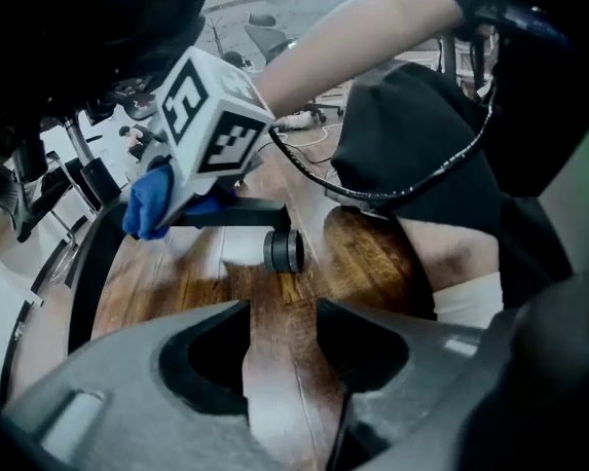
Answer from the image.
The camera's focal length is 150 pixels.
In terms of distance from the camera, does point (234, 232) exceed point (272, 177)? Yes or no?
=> no
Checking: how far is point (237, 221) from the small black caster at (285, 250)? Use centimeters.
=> 7.1 cm
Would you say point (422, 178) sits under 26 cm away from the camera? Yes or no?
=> yes
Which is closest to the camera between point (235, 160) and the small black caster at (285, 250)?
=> point (235, 160)
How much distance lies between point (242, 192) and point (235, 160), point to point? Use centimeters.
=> 32.7 cm
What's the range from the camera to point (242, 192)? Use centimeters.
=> 42.6 cm
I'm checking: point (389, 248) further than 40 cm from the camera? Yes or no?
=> no
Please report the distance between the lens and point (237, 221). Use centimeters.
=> 18.9 cm
